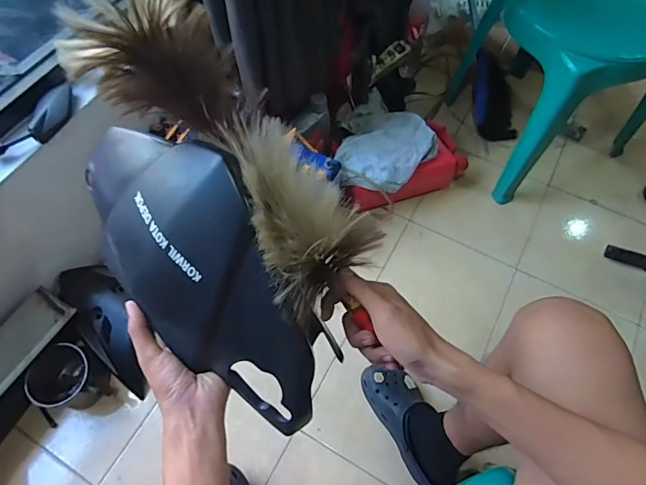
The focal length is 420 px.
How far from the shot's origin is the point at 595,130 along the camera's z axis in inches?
51.26

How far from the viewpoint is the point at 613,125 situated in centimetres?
128.9

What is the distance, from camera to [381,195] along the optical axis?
1085 millimetres

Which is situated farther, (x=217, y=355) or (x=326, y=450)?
(x=326, y=450)

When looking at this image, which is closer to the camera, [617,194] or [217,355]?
[217,355]

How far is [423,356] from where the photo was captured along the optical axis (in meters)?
0.379

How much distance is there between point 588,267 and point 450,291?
1.177ft

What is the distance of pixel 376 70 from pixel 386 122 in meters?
0.191

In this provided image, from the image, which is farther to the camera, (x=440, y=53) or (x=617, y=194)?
(x=440, y=53)

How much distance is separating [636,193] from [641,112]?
0.751 feet

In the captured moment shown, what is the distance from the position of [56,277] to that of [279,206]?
86.0 cm

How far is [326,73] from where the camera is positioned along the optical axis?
1.086 metres

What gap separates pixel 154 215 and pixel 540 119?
953mm

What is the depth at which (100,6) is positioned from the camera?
1.094 ft

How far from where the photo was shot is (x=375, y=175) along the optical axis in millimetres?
1075

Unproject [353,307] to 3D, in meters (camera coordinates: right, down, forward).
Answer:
(0.030, 0.064, 0.414)

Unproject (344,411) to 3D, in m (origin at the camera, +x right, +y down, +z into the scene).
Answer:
(0.047, 0.376, 0.934)

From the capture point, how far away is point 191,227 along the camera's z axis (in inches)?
14.96

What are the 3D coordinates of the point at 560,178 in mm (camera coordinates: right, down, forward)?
(711, -191, 1253)

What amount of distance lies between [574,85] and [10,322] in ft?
4.339

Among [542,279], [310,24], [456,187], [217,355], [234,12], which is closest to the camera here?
[217,355]

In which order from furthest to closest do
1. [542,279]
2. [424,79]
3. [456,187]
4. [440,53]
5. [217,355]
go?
[424,79], [440,53], [456,187], [542,279], [217,355]

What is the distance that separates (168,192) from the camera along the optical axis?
38.8cm
